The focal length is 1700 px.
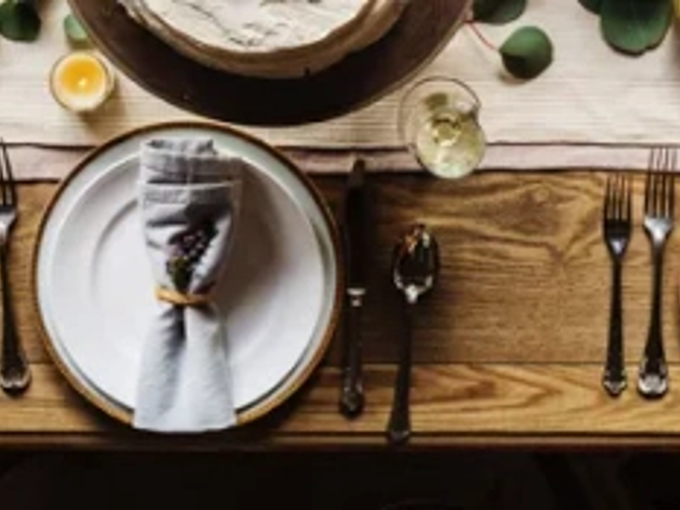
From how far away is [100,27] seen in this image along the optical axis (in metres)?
1.17

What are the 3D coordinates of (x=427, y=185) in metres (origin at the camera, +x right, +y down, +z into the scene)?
(0.07, -0.06, 1.43)

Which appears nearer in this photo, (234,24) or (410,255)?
(234,24)

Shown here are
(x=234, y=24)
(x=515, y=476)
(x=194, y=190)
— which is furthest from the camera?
(x=515, y=476)

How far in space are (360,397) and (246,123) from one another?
290 mm

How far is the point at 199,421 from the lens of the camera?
141cm

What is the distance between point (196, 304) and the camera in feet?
4.54

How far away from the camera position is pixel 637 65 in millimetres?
1443

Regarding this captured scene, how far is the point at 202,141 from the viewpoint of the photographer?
134 centimetres

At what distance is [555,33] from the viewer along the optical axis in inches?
56.7

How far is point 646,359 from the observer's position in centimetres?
144

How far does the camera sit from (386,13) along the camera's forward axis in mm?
1092

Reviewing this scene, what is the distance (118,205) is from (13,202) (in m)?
0.09

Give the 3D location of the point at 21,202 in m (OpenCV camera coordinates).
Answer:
(-0.27, -0.04, 1.43)

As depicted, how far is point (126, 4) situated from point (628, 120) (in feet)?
1.68

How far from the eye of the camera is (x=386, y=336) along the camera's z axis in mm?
1451

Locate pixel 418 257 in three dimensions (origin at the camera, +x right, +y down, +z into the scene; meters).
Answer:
(0.07, 0.00, 1.42)

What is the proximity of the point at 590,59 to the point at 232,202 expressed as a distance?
0.33m

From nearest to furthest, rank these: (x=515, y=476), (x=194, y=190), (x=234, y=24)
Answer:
(x=234, y=24) < (x=194, y=190) < (x=515, y=476)

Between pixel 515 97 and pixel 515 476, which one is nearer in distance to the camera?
pixel 515 97

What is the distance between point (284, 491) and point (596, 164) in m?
0.77

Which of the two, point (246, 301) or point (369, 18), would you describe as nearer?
point (369, 18)

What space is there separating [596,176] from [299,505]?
0.77 m
